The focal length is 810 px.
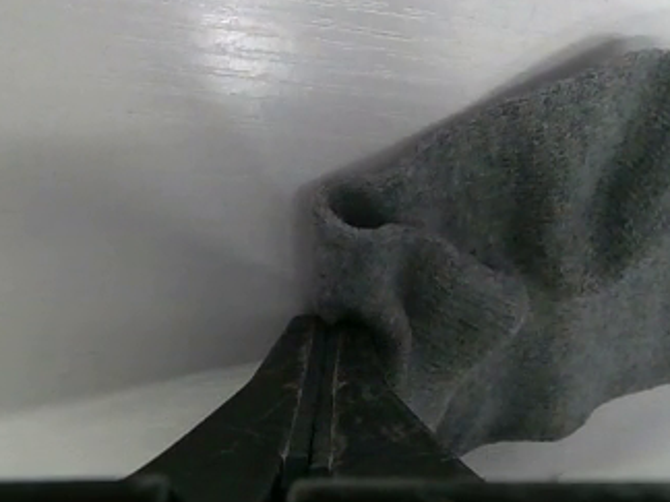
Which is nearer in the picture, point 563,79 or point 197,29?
point 197,29

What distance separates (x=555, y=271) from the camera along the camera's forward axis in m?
0.155

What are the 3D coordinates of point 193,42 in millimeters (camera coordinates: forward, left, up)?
(113, 20, 29)

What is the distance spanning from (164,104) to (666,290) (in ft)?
0.385

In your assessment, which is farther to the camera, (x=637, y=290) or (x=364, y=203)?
(x=637, y=290)

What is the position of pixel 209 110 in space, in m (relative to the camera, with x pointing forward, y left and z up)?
(0.120, 0.018, 0.021)

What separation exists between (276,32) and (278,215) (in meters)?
0.031

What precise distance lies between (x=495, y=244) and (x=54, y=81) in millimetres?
83

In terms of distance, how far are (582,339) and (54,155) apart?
11.3cm

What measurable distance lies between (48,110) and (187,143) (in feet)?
0.066

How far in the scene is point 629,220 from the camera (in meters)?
0.151

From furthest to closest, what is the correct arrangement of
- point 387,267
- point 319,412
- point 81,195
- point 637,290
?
1. point 637,290
2. point 387,267
3. point 81,195
4. point 319,412

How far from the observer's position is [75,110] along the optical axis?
0.113 meters

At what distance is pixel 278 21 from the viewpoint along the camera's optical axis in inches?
4.55

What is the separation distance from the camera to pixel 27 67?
0.107m

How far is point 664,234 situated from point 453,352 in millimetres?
46

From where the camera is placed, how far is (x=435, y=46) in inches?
4.99

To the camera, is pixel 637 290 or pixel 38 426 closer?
pixel 38 426

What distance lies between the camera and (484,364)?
16.5 centimetres

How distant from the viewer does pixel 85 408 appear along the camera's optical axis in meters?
0.142

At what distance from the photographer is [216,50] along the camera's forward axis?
11.5 cm

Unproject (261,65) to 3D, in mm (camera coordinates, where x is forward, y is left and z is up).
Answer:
(118, 11, 27)

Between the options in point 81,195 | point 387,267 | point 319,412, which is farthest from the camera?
point 387,267
